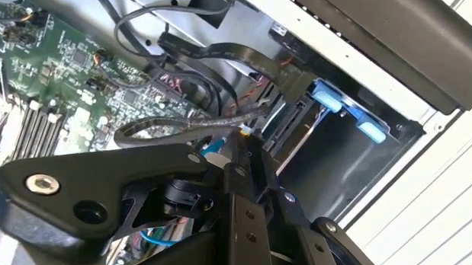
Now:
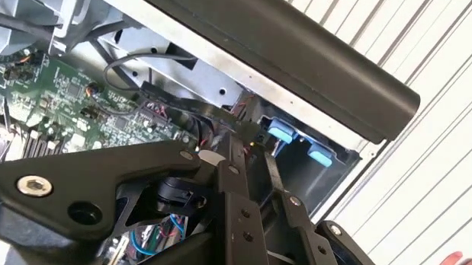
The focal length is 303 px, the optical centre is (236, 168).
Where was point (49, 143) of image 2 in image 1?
[51, 116]
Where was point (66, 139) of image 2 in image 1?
[69, 114]
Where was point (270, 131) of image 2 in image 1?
[314, 96]
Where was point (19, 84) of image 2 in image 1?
[20, 49]
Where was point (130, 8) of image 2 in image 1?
out of view
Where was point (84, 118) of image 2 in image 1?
[90, 90]
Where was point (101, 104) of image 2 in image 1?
[109, 75]
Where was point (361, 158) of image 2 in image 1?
[424, 133]
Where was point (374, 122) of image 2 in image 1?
[447, 85]
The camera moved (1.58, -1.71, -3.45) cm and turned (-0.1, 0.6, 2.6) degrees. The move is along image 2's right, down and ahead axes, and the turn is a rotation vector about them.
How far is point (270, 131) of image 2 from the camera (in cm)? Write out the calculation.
Match in image 1: (314, 96)
Lens distortion: small
Without the rotation = (314, 96) rotated by (0.1, -0.6, -2.6) degrees = (307, 92)
Shift in y = 92 - 131 = -39 px
Pixels from centre = 92 - 168 = -76 px
Depth = (focal length × move down - pixels from centre × move ahead) / shift = (303 × (-1.71) - (-76) × (-3.45)) / (-39) = (-518.13 - 262.2) / (-39) = -780.33 / (-39) = 20.0 cm
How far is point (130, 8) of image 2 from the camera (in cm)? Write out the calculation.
Match in image 1: out of view, so can't triangulate
Depth by eye ≈ 15.8 cm
